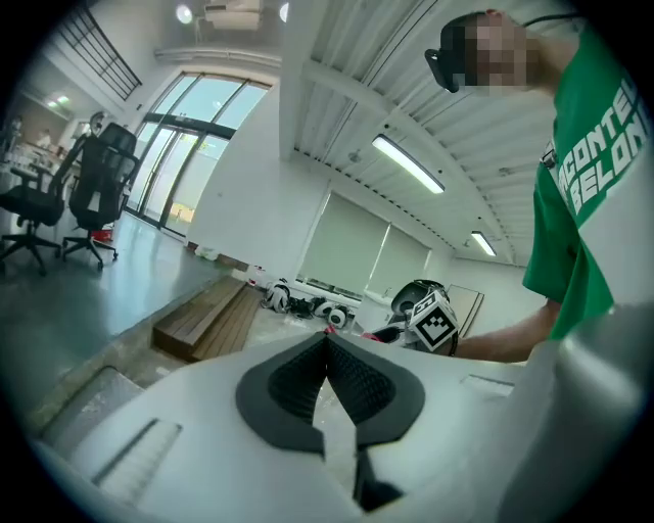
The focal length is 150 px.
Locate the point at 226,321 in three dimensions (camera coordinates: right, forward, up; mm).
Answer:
(-1048, 1389, -682)

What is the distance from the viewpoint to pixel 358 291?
3656mm

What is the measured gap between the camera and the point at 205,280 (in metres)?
1.64

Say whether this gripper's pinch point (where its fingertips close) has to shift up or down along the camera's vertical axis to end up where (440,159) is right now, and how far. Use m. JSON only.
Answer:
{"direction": "up", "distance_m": 1.269}

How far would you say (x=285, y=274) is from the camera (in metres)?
3.04

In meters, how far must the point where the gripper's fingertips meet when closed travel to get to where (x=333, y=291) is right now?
3.47

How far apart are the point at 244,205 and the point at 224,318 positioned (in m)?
2.13

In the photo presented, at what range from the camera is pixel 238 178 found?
2.58 meters

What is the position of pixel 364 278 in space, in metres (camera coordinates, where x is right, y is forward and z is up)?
(0.926, 3.657, -0.529)

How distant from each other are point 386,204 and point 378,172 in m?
1.11

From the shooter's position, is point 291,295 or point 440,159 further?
point 291,295

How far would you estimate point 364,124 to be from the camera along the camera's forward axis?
1580 millimetres

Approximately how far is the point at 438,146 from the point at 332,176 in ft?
6.92

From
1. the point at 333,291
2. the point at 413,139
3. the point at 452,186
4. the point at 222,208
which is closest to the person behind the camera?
the point at 413,139

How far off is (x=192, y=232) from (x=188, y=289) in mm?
1872

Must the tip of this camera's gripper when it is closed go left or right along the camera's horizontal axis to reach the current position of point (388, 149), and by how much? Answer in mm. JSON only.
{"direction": "right", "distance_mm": 708}

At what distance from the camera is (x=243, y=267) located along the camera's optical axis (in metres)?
2.75

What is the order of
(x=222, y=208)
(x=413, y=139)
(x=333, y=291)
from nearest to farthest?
1. (x=413, y=139)
2. (x=222, y=208)
3. (x=333, y=291)

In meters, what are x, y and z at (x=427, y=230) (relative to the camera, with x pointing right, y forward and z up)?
(2.865, 3.871, 0.742)

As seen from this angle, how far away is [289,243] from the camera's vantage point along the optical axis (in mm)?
3021

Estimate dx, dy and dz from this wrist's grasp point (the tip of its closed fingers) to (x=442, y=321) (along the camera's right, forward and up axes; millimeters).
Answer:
(186, 100, -54)

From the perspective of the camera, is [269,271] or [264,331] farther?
[269,271]

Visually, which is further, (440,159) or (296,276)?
(296,276)

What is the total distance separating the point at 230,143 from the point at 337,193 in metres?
2.50

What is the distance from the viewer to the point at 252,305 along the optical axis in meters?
2.02

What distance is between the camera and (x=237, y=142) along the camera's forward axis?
245.6 centimetres

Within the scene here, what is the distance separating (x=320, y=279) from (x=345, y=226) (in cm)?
131.2
